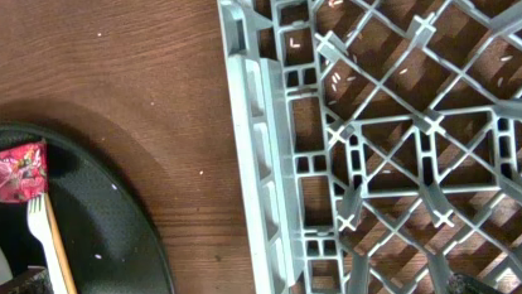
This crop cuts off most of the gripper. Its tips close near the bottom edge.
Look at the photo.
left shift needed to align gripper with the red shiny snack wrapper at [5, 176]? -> Yes.
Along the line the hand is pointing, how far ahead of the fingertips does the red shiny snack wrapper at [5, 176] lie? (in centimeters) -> Around 28.8 centimeters to go.
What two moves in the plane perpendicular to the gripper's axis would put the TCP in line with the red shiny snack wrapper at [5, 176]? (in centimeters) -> You'd move 24.8 centimeters left and 13.1 centimeters down.
